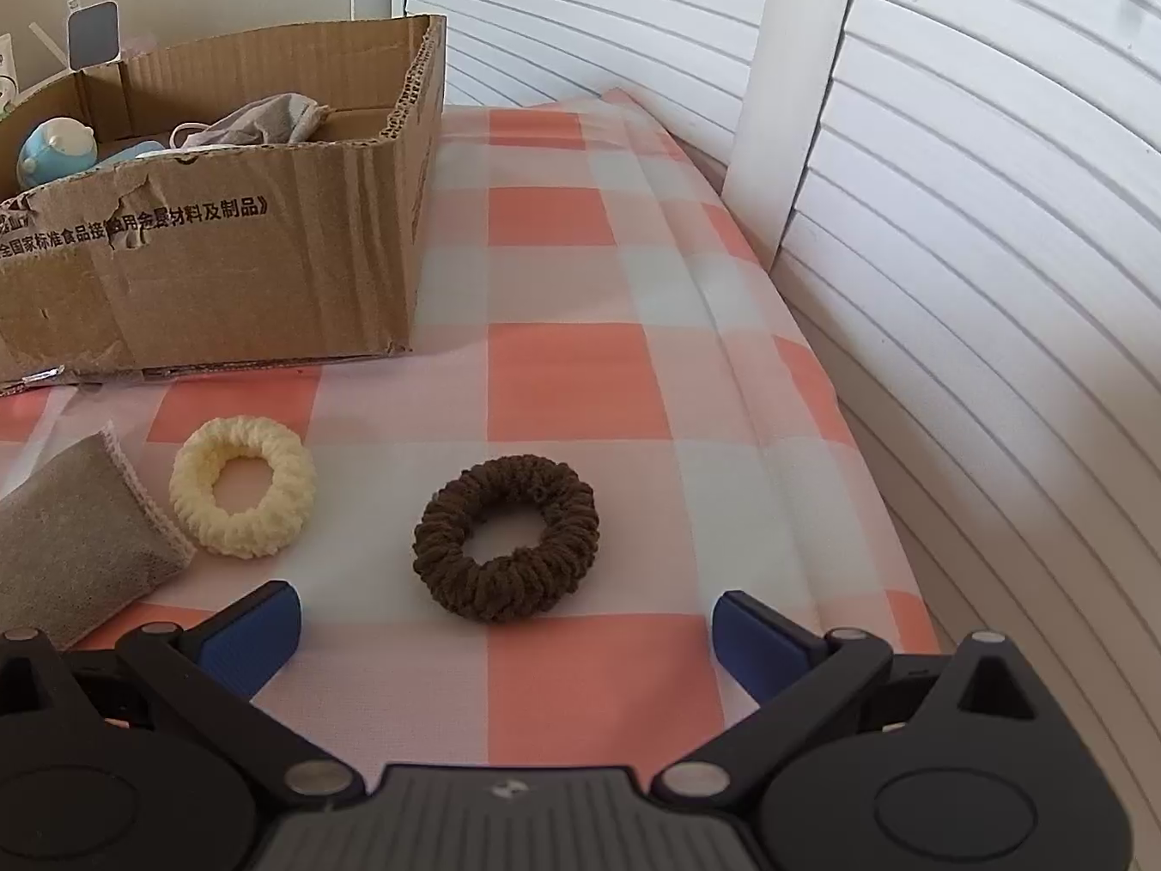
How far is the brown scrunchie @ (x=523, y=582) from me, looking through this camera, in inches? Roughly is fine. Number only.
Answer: 6
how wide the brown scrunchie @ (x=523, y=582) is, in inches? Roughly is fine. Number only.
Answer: 2
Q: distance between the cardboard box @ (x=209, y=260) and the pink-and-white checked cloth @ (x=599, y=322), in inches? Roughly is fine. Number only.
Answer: 5
